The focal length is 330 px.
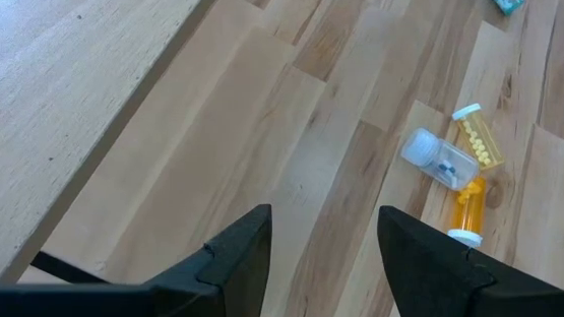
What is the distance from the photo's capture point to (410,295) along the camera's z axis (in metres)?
0.081

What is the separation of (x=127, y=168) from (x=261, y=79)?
141 mm

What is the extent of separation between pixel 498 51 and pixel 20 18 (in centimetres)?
42.5

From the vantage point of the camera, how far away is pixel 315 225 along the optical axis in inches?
11.17

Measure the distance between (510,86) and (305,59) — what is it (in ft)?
0.766

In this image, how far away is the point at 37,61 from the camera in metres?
0.138

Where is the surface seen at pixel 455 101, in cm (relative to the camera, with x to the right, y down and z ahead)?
(18.3, -6.1, 33.6)

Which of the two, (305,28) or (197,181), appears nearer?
(197,181)

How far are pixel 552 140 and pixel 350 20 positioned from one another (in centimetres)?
25.5

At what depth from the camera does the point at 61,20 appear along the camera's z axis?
145 mm

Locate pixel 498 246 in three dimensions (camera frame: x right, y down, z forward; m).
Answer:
(0.205, 0.083, 0.296)

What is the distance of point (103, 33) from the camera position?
0.146 meters

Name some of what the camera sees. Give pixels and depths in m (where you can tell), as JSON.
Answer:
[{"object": "pale yellow bottle", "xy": [478, 139], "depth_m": 0.317}, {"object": "clear bottle", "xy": [440, 161]}, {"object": "orange bottle", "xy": [465, 207], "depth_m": 0.291}]

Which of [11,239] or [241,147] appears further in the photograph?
[241,147]

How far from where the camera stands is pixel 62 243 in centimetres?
26.0

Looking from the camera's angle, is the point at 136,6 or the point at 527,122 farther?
the point at 527,122

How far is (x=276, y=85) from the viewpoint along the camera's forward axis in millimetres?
316

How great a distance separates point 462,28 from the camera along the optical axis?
36.6 centimetres
